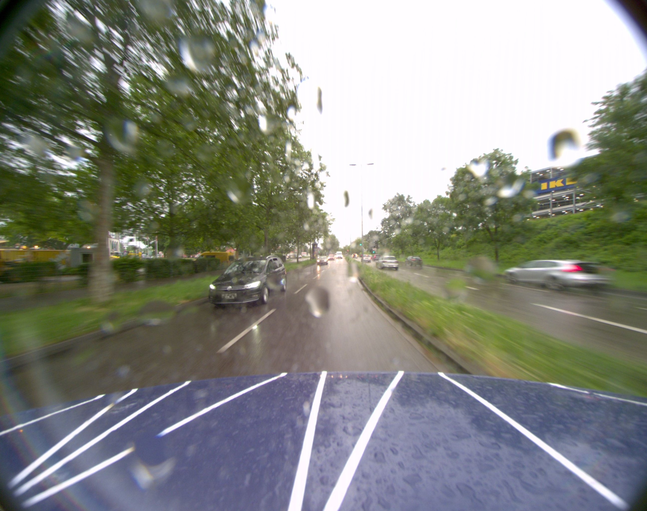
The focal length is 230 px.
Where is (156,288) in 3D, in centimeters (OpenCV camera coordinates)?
(-923, 165, 1243)

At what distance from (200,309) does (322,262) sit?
30.5 metres

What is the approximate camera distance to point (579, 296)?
9.19 m

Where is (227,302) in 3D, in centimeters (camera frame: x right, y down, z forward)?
(-295, 134, 686)

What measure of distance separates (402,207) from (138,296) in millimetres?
73944

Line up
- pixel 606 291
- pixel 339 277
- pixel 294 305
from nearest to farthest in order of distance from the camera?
pixel 294 305
pixel 606 291
pixel 339 277

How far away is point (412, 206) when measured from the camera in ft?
227

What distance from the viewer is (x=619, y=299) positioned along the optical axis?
908 cm

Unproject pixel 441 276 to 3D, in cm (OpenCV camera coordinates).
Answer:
(946, 146, 1847)

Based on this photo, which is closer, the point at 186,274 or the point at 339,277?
the point at 339,277

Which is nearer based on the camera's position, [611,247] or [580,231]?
[611,247]

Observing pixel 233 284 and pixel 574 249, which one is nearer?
pixel 233 284

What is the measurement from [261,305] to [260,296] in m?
0.36

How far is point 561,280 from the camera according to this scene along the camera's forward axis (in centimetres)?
1000

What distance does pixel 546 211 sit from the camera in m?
73.4

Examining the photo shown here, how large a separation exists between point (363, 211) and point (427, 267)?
45.8 ft

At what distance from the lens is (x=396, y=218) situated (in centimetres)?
7224

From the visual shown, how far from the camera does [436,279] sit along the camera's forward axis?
15.8 metres

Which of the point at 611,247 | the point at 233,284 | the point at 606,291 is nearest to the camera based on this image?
the point at 233,284

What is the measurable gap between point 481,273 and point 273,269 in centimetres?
1908

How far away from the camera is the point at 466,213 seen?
81.9 ft

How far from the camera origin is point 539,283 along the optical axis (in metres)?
11.1

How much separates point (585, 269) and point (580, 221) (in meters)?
25.2
